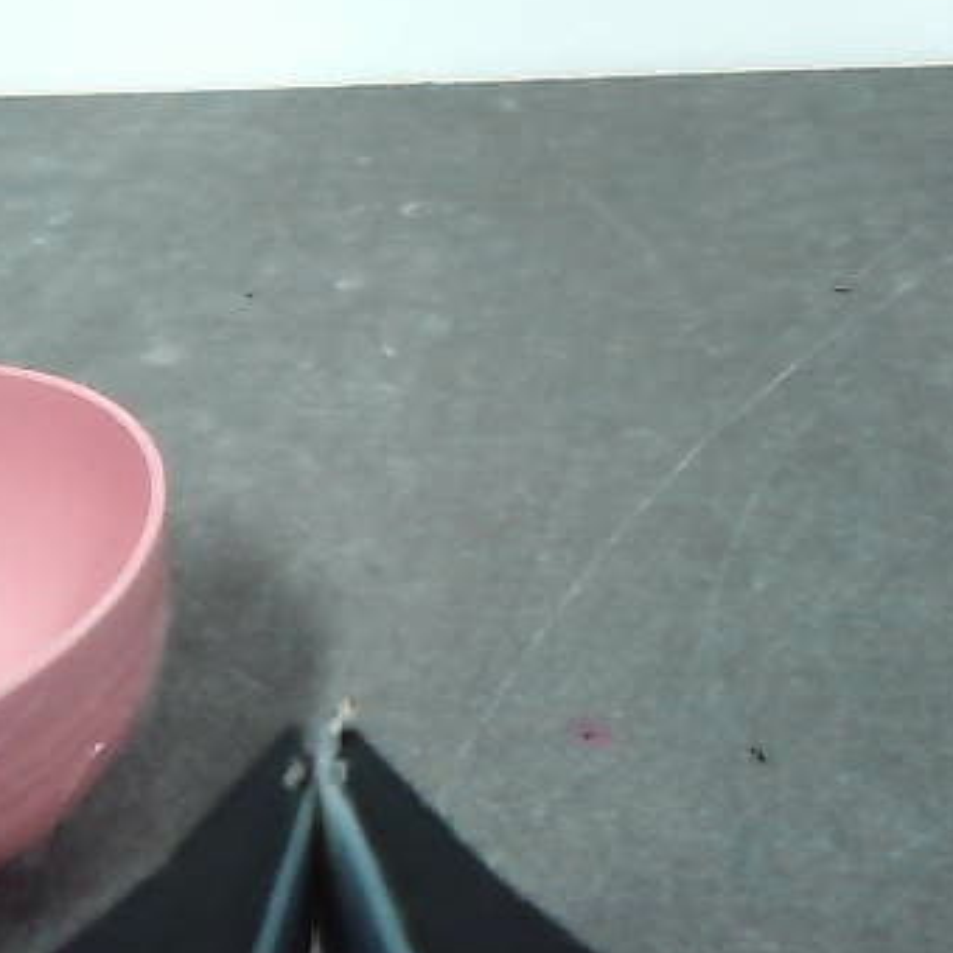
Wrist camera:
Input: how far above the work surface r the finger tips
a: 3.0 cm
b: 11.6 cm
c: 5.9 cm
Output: b
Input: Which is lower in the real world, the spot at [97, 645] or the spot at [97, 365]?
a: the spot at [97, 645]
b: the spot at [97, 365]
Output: b
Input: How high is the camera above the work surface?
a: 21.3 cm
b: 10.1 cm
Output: a
